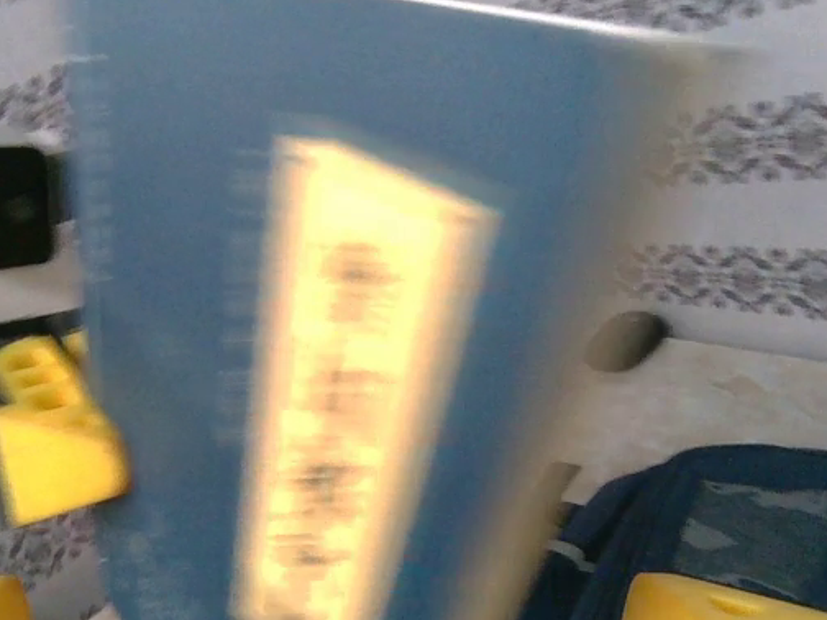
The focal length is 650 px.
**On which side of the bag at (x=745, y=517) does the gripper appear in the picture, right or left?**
Left

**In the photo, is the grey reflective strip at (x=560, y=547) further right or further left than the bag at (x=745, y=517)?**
Left

